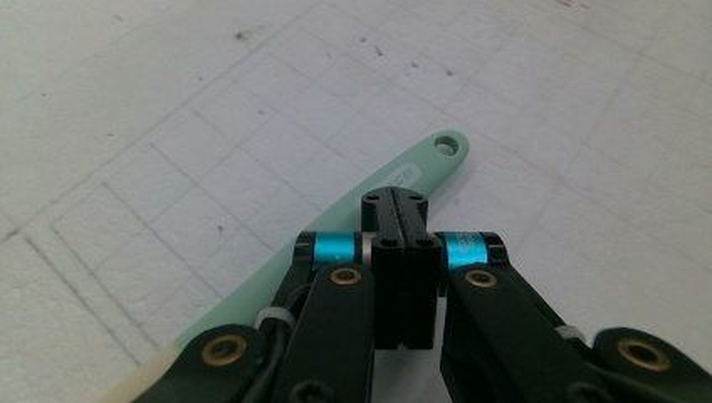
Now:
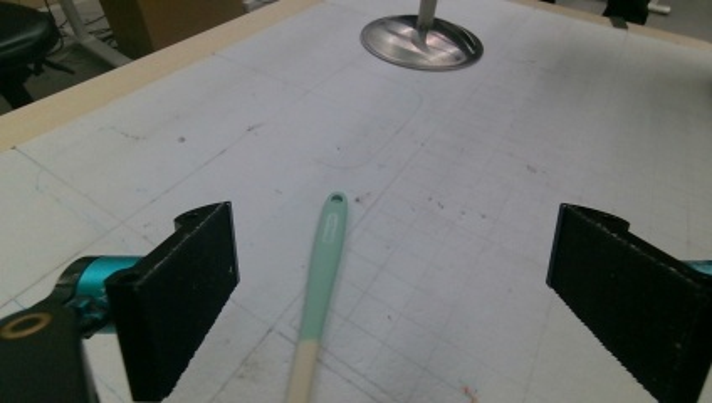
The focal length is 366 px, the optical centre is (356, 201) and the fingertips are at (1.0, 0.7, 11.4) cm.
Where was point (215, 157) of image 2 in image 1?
out of view
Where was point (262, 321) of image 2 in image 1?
[9, 217]
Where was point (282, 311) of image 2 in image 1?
[48, 203]
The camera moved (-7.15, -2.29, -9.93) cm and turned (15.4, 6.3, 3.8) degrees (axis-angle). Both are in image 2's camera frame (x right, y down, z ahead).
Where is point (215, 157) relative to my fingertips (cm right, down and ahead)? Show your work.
Same point in image 1: out of view, so can't triangulate
Depth ~ 28.5 cm
Right of the camera = (x - centre x) * depth / focal length = (215 - 356) * 28.5 / 366 = -11.0 cm
Down from the camera = (y - centre y) * depth / focal length = (157 - 201) * 28.5 / 366 = -3.4 cm
From the fingertips = (right, down, depth) - fingertips = (-11.0, -3.4, 28.5) - (1.0, 0.7, 11.4) = (-12.0, -4.1, 17.1) cm
Between the fingers? no
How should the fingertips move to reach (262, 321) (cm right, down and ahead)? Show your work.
Same point in image 1: (9, 217)
Lens distortion: small
Corrected for the turn = (9, 217) rotated by (-15.4, -6.3, -3.8) degrees = (-98, 358)
Disparity in x = -98 - 262 = -360 px
Pixels from centre = -98 - 356 = -454 px
Depth = (focal length * move right - pixels from centre * move ahead) / disparity = (366 * (-7.15) - (-454) * (-9.93)) / (-360) = (-2616.9 - 4508.22) / (-360) = -7125.12 / (-360) = 19.8 cm
Right of the camera = (x - centre x) * depth / focal length = (262 - 356) * 19.8 / 366 = -5.1 cm
Down from the camera = (y - centre y) * depth / focal length = (321 - 201) * 19.8 / 366 = 6.5 cm
From the fingertips = (right, down, depth) - fingertips = (-5.1, 6.5, 19.8) - (1.0, 0.7, 11.4) = (-6.1, 5.8, 8.4) cm
Between the fingers? no
